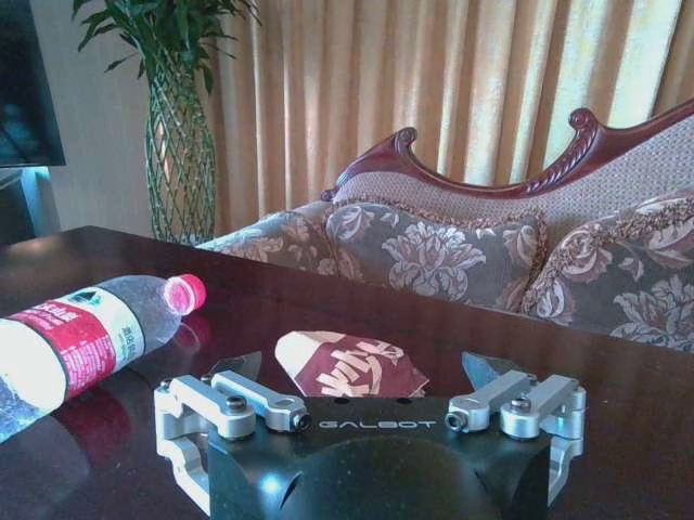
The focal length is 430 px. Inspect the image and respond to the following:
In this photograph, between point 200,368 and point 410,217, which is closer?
point 200,368

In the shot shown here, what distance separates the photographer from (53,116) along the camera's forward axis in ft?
6.242

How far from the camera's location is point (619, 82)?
1.629 metres

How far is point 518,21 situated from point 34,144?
2173 millimetres

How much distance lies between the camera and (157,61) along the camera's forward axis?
5.633 feet

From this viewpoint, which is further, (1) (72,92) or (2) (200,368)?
(1) (72,92)

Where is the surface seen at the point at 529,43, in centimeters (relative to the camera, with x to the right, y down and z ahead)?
(76.8, -89.9, 172.2)

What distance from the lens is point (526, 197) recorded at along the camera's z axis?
1409mm

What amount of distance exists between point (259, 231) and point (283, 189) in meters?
1.167

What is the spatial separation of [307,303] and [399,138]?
1294 mm

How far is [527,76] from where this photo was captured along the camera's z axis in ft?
5.777

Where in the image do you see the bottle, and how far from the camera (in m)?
(81, 335), 0.251 m

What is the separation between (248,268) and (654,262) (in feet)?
3.474

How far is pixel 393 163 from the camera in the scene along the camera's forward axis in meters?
1.576

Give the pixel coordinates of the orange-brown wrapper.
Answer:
(349, 363)

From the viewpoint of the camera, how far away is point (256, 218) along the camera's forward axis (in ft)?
8.513

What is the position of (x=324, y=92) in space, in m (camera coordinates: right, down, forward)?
(-0.090, -0.882, 2.189)

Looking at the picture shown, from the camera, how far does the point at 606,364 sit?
304mm

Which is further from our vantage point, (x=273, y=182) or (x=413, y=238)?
(x=273, y=182)
